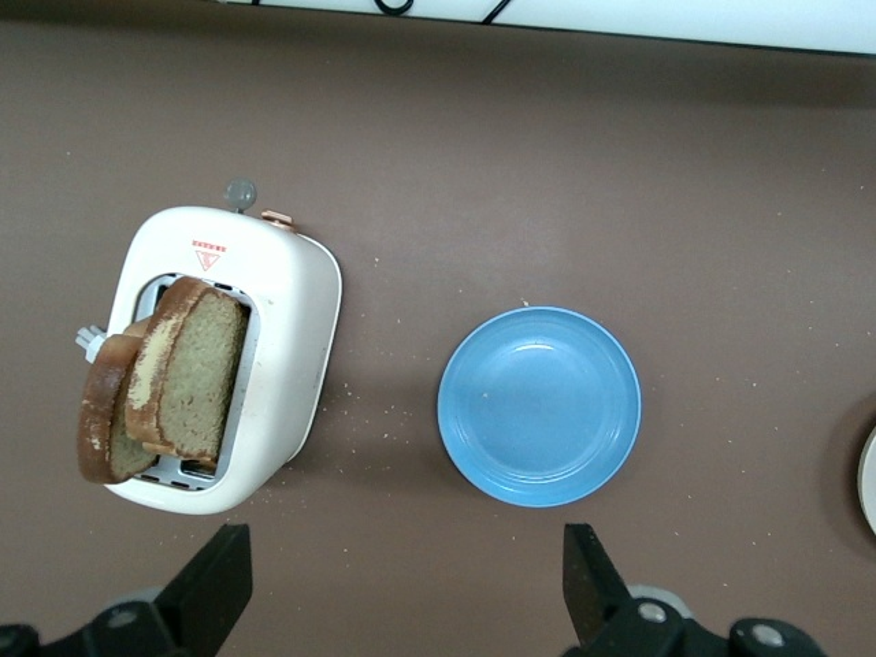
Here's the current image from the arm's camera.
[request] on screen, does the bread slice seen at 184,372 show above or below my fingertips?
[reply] The bread slice seen at 184,372 appears above the fingertips in the 2D image.
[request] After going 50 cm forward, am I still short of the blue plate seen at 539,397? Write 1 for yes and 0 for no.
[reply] 0
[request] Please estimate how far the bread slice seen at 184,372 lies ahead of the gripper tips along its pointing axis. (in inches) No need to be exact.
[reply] Still 6 in.
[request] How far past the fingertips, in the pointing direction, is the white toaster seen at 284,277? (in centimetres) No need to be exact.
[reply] It's 22 cm.
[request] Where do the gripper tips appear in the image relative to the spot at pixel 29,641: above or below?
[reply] The gripper tips appear above the spot at pixel 29,641 in the image.
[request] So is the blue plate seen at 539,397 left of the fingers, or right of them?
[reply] Should be right.
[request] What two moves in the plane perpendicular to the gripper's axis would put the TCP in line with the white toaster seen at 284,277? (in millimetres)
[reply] To center the white toaster seen at 284,277 on the tool axis, the gripper moves 101 mm to the left and 84 mm up.
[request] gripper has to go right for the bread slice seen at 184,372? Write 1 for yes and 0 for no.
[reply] 0
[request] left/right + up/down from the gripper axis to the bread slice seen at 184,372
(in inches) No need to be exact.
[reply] Aligning the claw with the bread slice seen at 184,372 in the end effector's frame takes 6 in to the left and 1 in up.
